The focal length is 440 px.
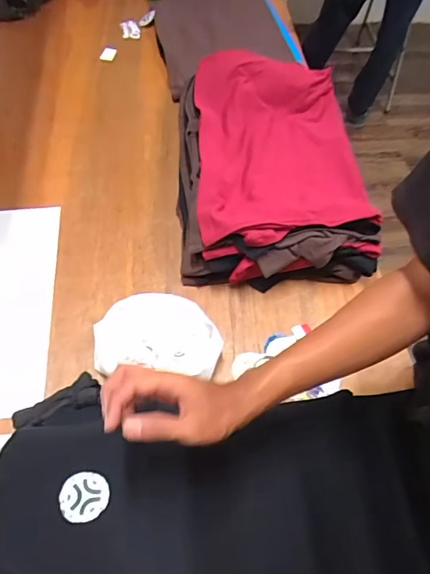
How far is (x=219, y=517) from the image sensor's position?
0.660m

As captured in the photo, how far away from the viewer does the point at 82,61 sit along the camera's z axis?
1213mm

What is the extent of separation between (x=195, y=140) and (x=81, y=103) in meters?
0.453

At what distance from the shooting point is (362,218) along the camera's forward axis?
74.9cm

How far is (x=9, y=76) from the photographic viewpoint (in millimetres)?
1090

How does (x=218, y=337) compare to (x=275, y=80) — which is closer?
(x=218, y=337)

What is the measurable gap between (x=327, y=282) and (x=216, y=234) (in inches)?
9.64

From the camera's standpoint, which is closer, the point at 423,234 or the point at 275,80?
the point at 423,234

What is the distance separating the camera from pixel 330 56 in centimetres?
238.0

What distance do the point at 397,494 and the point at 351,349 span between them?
0.357 metres

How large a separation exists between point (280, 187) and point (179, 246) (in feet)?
0.744

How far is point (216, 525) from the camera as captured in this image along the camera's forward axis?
25.74 inches

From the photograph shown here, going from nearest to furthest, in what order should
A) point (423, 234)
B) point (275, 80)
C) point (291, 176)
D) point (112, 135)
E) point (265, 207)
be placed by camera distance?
point (423, 234) → point (265, 207) → point (291, 176) → point (275, 80) → point (112, 135)

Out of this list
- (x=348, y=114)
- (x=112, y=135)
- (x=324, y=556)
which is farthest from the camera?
(x=348, y=114)

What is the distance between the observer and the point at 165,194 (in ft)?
2.938

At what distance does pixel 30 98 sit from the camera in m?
1.113

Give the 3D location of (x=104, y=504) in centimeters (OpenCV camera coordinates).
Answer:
(-13.3, 26.3, 53.9)

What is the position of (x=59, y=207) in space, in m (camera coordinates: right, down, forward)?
(-0.306, -0.157, 0.891)

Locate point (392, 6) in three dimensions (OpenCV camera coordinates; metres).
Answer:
(0.835, -1.319, 2.051)

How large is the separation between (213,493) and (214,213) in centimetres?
45.0

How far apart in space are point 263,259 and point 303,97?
0.463 meters

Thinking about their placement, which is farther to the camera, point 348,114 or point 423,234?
point 348,114

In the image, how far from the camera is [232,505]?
2.202ft
